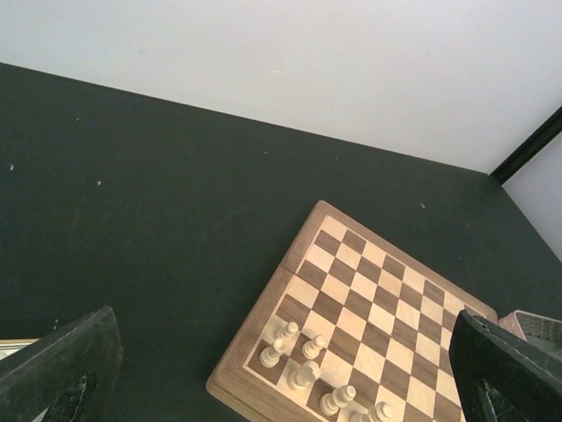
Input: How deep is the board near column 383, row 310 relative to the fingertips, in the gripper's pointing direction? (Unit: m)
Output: 0.257 metres
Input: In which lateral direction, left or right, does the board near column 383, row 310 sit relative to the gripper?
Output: right
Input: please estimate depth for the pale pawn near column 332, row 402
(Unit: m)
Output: 0.308 metres
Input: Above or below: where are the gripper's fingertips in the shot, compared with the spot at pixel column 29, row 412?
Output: above
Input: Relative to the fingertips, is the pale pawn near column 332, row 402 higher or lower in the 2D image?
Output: lower
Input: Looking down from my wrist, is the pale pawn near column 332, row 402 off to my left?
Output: no
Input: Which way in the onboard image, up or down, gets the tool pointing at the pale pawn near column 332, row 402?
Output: down
